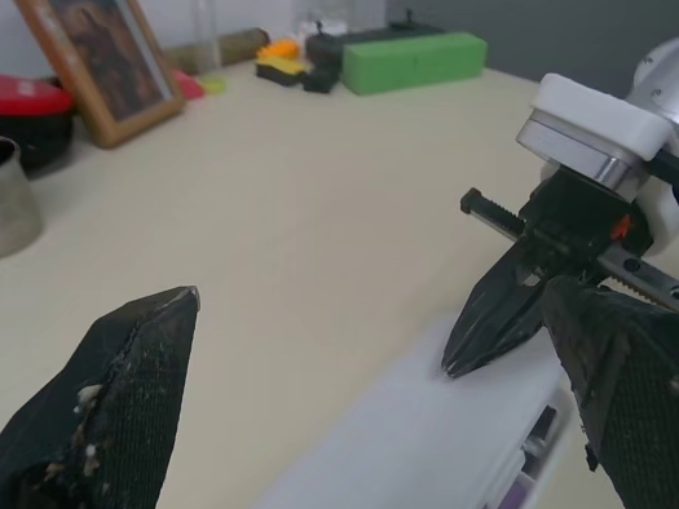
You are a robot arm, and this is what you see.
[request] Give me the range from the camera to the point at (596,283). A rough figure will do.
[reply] Estimated at 25 cm.
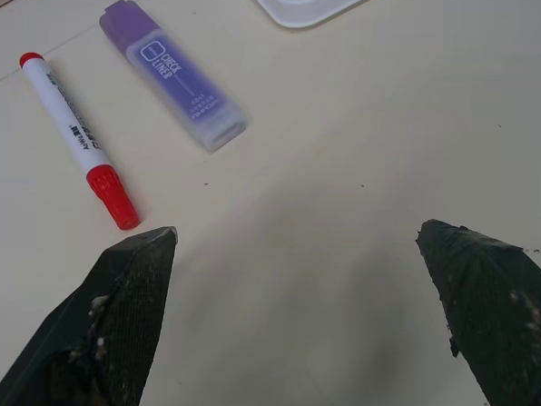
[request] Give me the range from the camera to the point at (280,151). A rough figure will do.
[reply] Estimated at 18 cm.
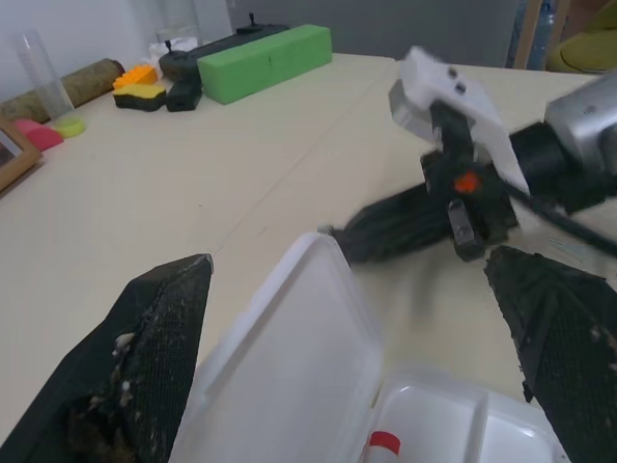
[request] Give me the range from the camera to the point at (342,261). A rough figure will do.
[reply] Estimated at 20 cm.
